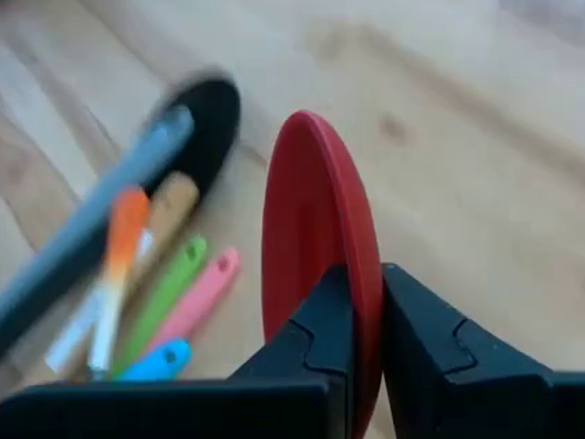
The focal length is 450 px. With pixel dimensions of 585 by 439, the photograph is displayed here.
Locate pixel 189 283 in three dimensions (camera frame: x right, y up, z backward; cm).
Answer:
(-5.7, -3.6, -26.0)

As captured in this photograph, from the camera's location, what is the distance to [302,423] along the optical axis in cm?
3.4

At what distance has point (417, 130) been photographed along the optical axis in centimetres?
26.1

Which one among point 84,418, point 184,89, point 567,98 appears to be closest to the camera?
point 84,418

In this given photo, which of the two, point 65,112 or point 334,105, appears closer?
point 334,105

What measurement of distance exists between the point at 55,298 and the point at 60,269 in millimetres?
17

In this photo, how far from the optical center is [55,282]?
0.880ft

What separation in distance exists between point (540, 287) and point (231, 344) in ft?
0.529

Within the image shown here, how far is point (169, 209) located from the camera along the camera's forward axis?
0.874 feet

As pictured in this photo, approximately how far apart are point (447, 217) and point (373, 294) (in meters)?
0.167

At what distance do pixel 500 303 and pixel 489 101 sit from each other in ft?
0.391

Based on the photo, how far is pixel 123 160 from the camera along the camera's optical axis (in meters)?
0.283

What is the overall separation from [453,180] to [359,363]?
0.619ft

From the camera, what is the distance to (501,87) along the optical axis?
25.6cm

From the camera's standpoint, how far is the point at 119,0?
377 mm

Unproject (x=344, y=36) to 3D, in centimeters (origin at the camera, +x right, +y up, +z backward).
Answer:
(3.6, 12.5, -30.2)

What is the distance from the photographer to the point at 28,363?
0.274 m

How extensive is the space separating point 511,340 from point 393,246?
7.4cm

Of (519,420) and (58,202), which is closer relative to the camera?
(519,420)

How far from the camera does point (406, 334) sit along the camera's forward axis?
75mm

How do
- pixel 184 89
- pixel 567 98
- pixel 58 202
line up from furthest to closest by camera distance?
1. pixel 58 202
2. pixel 184 89
3. pixel 567 98

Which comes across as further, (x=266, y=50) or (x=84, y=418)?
(x=266, y=50)

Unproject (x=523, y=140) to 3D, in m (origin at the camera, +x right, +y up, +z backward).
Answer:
(0.130, 0.045, -0.241)
